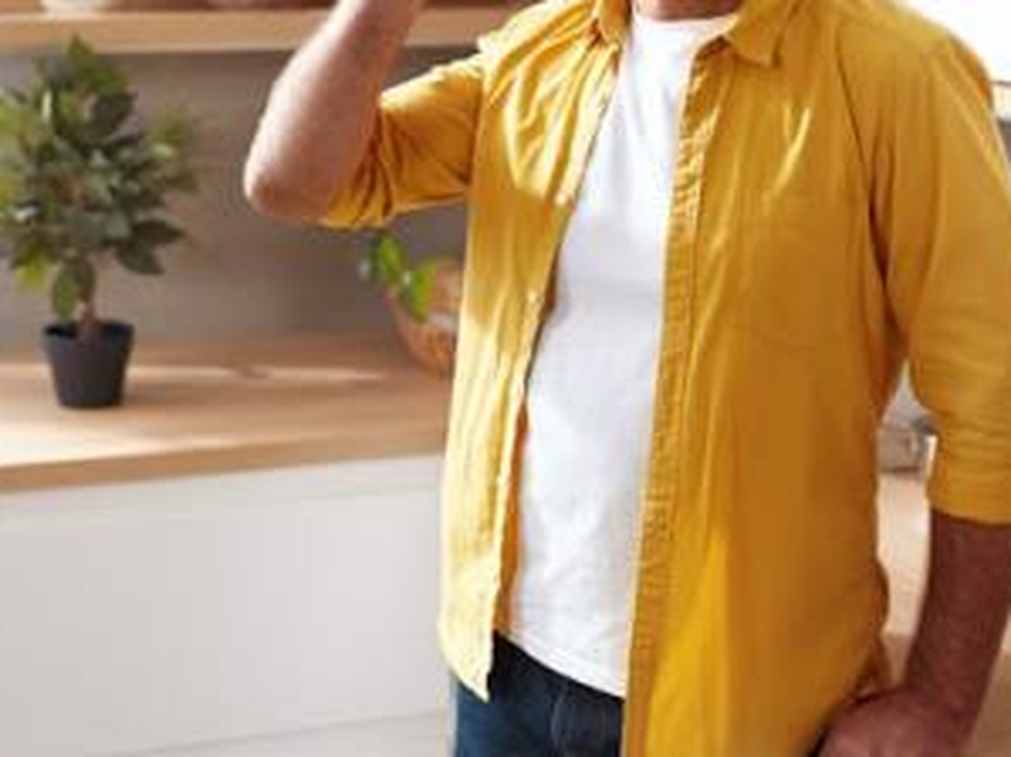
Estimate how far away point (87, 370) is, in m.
2.467
